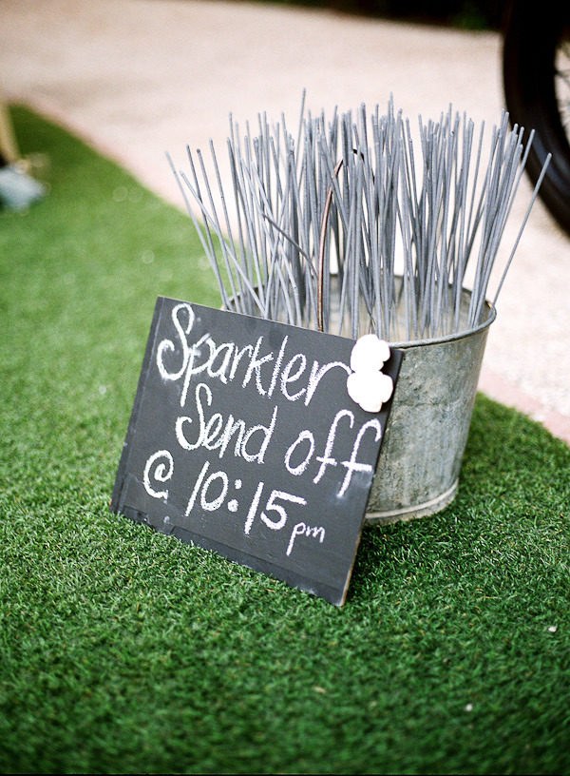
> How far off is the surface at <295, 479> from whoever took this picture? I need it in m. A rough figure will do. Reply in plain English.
The estimated depth of the surface at <295, 479> from the camera is 1.15 metres.
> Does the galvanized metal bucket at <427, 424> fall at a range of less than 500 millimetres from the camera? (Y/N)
N.
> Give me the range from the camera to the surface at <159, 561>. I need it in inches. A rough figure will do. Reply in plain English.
Measured from the camera, the surface at <159, 561> is 48 inches away.
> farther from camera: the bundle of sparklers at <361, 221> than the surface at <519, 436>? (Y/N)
N.
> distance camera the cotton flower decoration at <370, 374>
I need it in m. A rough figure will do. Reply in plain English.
The depth of the cotton flower decoration at <370, 374> is 1.10 metres.
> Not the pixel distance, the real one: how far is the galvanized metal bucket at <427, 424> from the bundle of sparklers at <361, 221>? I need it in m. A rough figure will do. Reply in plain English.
Taking depth into account, the galvanized metal bucket at <427, 424> and the bundle of sparklers at <361, 221> are 0.23 metres apart.
